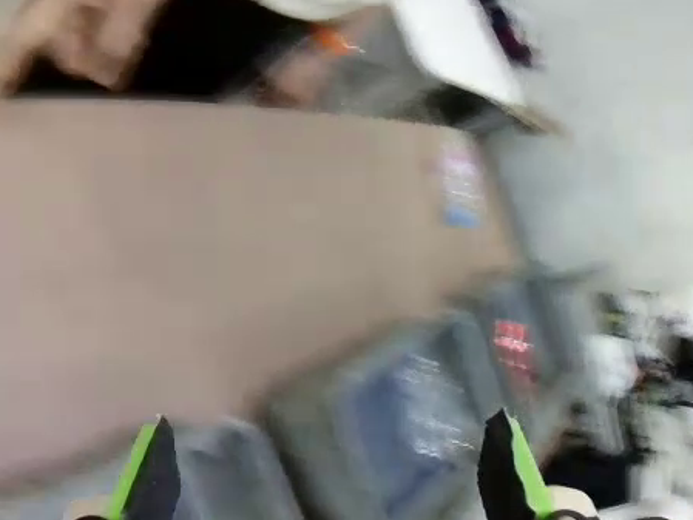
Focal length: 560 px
Which is at a greater distance from the camera, the spot at pixel <116, 509> or the spot at pixel <136, 199>? the spot at pixel <136, 199>
depth from camera for the spot at pixel <323, 162> Its depth is about 26.5 inches.
I'd like to know which is nearer the camera: the spot at pixel <686, 227> or the spot at pixel <114, 401>. Should be the spot at pixel <114, 401>.
